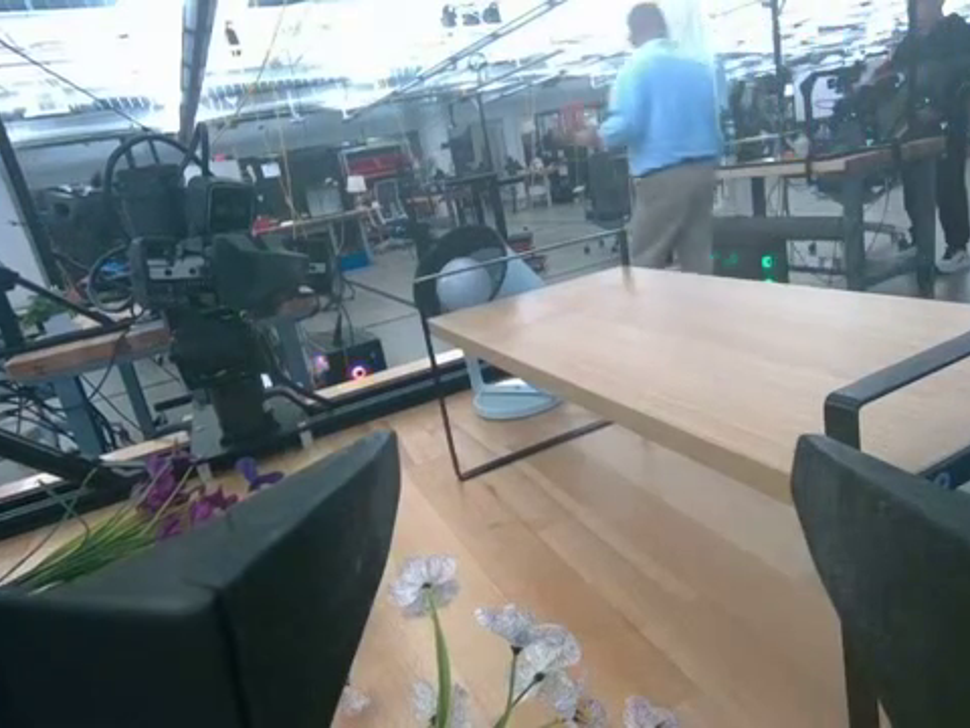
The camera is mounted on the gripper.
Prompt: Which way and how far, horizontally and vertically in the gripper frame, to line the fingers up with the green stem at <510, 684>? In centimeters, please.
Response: Left 2.2cm, down 21.1cm

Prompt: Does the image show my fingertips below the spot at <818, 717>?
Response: No

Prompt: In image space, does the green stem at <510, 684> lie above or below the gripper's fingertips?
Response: Below

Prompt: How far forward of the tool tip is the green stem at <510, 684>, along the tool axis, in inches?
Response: Roughly 6.1in

